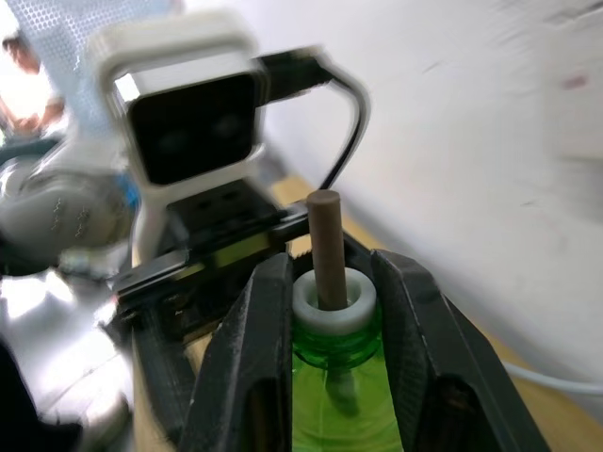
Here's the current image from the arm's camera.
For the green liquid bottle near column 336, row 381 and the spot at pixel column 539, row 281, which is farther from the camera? The spot at pixel column 539, row 281.
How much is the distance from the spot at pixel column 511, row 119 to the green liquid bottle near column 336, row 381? 23 cm.
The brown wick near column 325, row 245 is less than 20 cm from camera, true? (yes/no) Yes.
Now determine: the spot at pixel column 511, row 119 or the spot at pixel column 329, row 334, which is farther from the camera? The spot at pixel column 511, row 119.
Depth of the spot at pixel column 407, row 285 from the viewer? 8 cm.
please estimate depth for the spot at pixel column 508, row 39 22 cm.
